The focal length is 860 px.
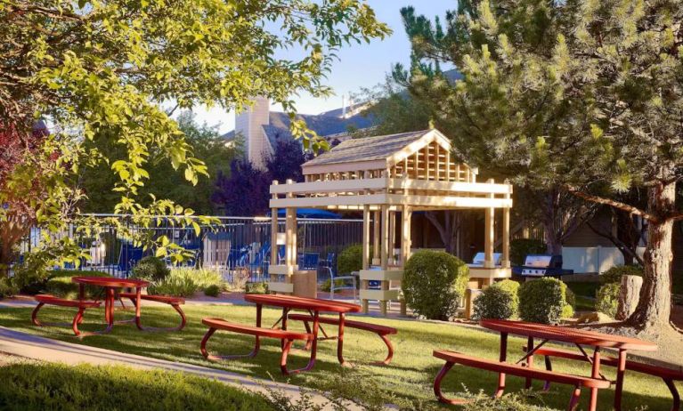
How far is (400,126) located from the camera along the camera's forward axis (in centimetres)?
2972

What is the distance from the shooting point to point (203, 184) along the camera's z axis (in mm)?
37438

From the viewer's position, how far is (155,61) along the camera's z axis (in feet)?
18.4

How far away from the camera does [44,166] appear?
6215mm

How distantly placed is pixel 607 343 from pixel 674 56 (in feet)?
19.8

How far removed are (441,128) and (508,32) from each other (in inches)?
501

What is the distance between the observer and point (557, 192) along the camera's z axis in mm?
23484

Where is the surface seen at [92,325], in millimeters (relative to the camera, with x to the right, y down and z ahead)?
(-3255, 1564, 11164)

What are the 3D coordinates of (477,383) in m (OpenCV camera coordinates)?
(1.34, 1.75, 8.40)

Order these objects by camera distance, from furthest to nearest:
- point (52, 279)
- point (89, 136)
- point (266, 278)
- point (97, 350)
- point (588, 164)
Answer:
point (266, 278), point (52, 279), point (588, 164), point (97, 350), point (89, 136)

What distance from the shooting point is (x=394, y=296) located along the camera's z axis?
583 inches

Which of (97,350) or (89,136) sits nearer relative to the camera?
(89,136)

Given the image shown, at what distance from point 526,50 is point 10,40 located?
25.7 ft

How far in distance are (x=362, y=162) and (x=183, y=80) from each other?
874 centimetres

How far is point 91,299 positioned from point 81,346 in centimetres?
581

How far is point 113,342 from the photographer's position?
9578mm

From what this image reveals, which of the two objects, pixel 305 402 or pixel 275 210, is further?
pixel 275 210

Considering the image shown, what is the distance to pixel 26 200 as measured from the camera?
233 inches

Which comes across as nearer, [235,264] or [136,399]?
[136,399]

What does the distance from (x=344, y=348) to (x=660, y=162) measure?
5.01 metres

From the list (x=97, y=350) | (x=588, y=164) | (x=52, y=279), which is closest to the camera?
(x=97, y=350)

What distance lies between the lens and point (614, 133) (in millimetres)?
12000

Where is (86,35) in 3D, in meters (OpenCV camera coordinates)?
(-1.98, -1.33, 6.66)
